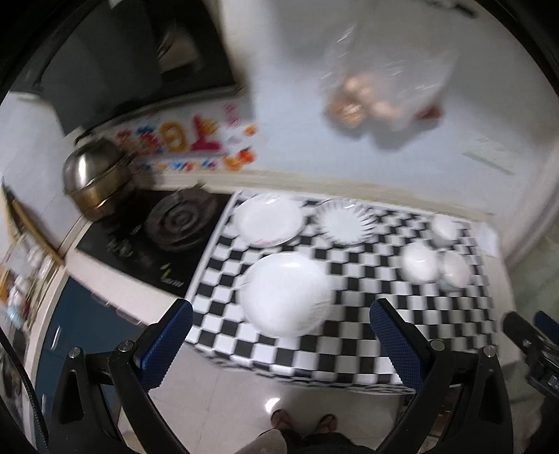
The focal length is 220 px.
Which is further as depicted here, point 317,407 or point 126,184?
point 317,407

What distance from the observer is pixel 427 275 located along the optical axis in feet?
1.50

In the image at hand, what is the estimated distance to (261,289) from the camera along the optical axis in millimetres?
497

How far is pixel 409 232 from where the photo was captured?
0.57 metres

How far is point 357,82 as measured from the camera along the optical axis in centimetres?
35.4

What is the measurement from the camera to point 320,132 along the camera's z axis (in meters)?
0.54

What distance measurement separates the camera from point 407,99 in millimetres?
334

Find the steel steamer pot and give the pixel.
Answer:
(96, 183)

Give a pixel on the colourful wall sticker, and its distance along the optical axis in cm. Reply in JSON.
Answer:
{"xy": [189, 143], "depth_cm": 65.0}

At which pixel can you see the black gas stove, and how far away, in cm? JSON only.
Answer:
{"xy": [147, 241], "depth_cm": 61.3}

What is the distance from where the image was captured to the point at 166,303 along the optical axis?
19.13 inches

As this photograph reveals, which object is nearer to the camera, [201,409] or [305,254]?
[305,254]

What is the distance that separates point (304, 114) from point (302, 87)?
0.08 metres

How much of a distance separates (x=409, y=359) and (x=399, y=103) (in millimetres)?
491

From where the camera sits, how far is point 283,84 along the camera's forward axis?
0.44 metres

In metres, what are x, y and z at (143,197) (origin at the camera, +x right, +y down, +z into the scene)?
(-0.584, -0.170, 0.762)

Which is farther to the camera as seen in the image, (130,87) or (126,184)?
(126,184)

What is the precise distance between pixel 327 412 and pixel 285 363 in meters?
0.84

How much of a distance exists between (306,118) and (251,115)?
15.6 cm

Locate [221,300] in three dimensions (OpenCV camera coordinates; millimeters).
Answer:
(-143, 149, 486)
